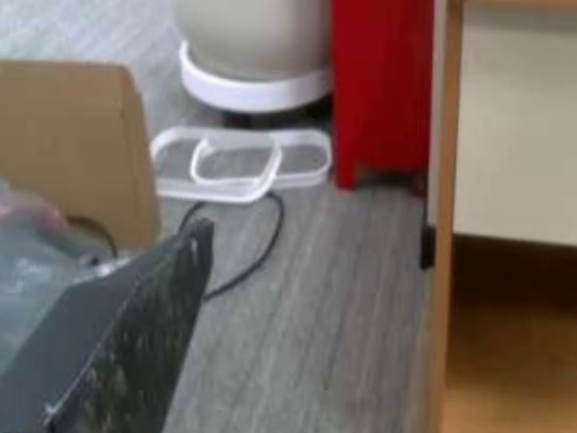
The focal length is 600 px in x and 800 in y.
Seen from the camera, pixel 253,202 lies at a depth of 105.5cm.
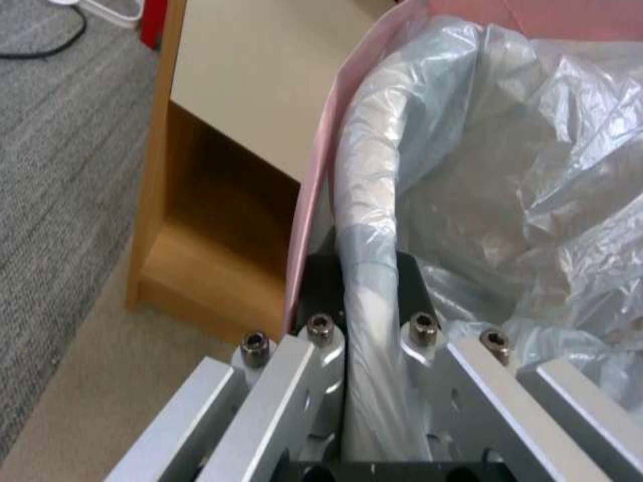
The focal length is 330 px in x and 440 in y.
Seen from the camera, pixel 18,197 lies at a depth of 45.3cm.
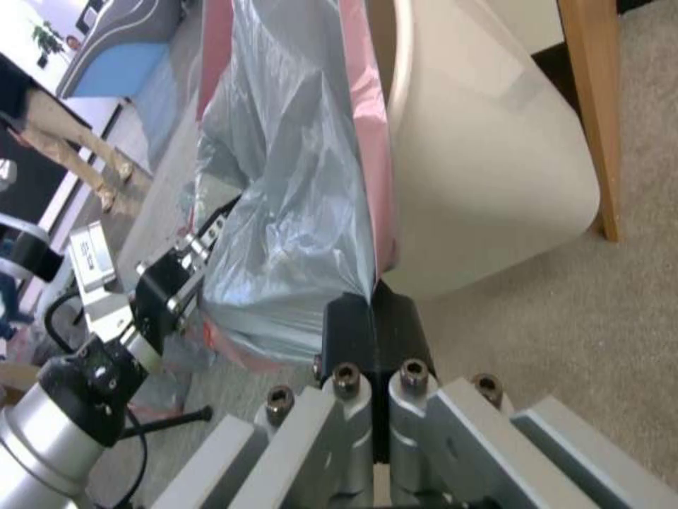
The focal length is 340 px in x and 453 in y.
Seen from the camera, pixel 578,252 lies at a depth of 51.9cm.
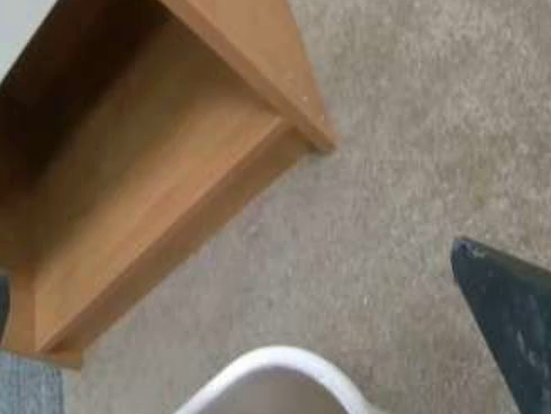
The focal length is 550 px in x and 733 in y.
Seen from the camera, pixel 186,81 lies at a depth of 59.3cm.
